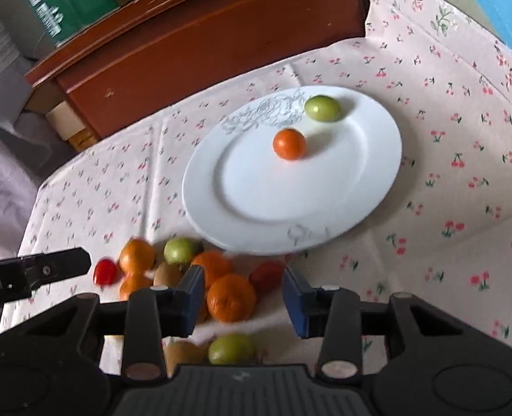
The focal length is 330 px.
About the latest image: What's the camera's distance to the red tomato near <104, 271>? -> It's 29.0 cm away.
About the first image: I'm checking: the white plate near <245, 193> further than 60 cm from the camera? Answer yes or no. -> No
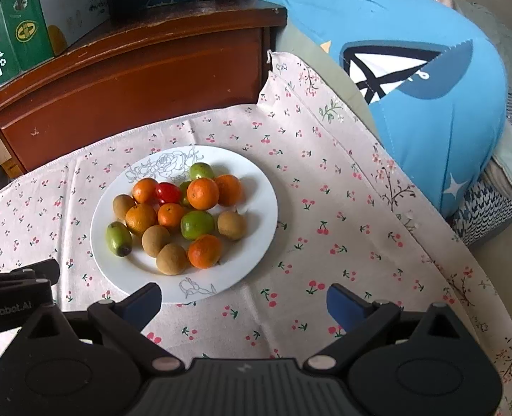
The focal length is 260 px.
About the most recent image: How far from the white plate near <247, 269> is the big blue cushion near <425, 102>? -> Close to 20.3 cm.
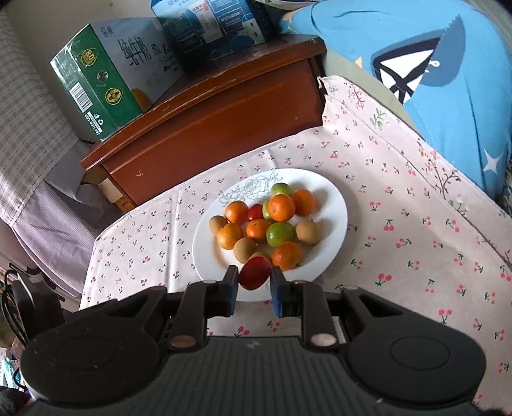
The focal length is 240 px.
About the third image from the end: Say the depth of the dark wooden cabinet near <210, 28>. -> About 37.3 cm.
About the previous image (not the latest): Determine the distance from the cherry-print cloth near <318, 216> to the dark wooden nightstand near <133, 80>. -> approx 30.7 cm
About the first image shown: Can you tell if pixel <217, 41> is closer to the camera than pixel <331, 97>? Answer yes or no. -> No
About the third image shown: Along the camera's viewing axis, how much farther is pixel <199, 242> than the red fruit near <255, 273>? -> Around 18.4 cm, I think.
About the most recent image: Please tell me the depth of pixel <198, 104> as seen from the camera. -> Maybe 35.8 cm.
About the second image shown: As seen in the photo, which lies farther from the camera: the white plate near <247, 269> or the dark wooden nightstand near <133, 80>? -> The dark wooden nightstand is further.
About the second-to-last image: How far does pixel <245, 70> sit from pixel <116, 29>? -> Approximately 20.4 cm.
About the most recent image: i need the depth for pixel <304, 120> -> About 40.9 cm.
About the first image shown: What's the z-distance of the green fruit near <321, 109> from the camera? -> About 30.2 cm.
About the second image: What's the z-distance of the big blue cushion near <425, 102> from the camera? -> Roughly 15.7 cm.
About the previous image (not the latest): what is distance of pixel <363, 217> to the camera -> Estimated at 27.1 cm.
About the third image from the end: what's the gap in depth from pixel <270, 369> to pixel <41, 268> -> The gap is 9.9 cm.
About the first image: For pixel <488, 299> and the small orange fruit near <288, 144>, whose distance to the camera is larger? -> It's the small orange fruit near <288, 144>.
